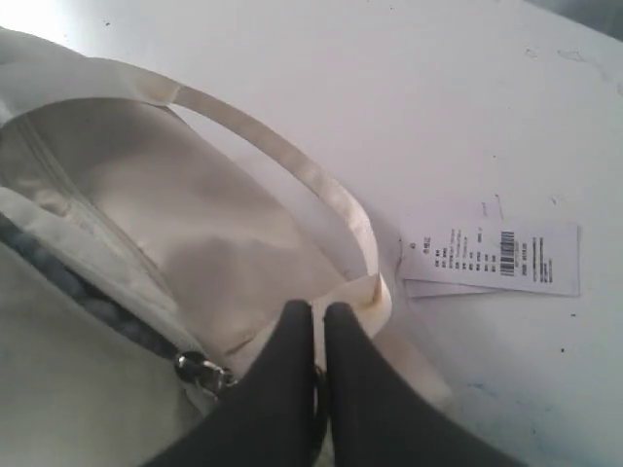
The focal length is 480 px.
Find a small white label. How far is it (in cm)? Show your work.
Location: (531, 257)
Endpoints: (489, 286), (491, 221)
Size in the image = √((491 - 489)² + (286 - 221)²) = 65 px
Real size ≈ 4.4 cm
Distance from the camera = focal length × real size / size in the image = 480 × 4.4 / 65 = 32.5 cm
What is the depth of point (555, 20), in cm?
37.1
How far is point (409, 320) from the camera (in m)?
0.31
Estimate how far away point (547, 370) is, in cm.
28.3
